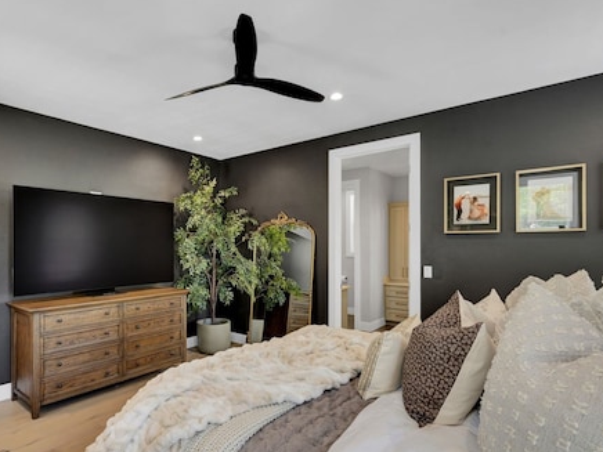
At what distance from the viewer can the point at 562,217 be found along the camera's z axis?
10.2 feet

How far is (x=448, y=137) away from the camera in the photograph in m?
3.55

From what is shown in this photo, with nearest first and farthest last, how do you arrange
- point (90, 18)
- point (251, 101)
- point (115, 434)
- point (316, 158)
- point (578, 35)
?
point (115, 434) < point (90, 18) < point (578, 35) < point (251, 101) < point (316, 158)

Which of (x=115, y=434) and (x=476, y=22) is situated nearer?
(x=115, y=434)

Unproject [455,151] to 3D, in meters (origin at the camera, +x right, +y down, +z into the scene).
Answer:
(1.30, -0.64, 3.52)

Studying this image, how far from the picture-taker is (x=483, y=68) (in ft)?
9.25

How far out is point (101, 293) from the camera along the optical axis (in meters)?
3.38

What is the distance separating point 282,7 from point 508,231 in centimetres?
249

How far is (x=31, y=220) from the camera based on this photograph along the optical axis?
9.36 feet

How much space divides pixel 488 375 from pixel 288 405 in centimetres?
73

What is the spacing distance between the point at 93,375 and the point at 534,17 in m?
3.89

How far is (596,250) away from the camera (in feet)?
9.82

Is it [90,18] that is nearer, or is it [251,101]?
[90,18]

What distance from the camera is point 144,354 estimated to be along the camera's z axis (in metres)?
3.36

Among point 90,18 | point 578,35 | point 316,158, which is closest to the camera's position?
point 90,18

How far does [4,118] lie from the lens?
292 centimetres

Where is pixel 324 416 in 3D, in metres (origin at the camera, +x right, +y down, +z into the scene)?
(0.08, 0.74, 1.43)

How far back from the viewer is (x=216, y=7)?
192 centimetres

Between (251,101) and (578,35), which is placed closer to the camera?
(578,35)

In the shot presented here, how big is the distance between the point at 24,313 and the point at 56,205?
0.96 m

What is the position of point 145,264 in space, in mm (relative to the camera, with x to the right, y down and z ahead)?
(-1675, 417, 3751)

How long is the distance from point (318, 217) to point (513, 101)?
1.99 meters

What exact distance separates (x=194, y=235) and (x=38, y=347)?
6.61ft
